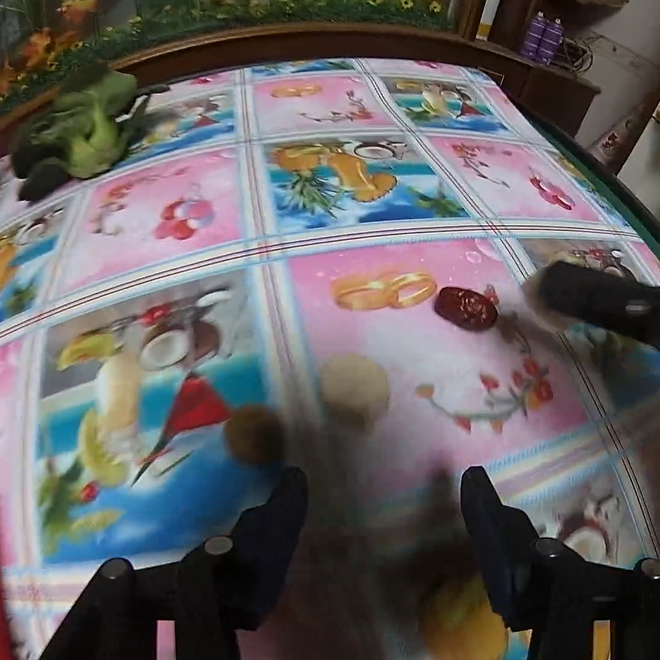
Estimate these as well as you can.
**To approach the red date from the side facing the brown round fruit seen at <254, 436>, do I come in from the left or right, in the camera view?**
Left

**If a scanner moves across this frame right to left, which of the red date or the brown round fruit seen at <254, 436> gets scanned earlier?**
The red date

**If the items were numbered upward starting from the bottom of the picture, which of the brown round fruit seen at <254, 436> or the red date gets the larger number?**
The red date

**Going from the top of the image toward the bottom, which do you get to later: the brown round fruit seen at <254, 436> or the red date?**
The brown round fruit

